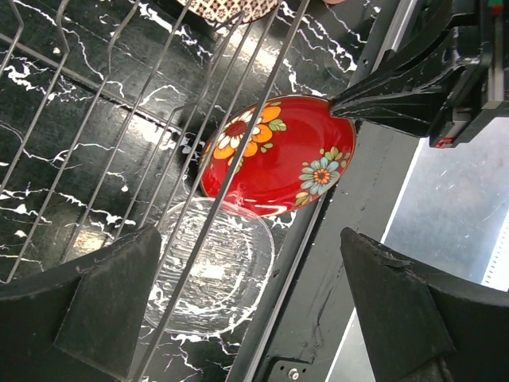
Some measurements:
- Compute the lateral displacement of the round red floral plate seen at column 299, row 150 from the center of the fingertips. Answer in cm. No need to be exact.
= right by 4
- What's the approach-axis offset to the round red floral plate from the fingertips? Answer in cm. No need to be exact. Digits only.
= 14
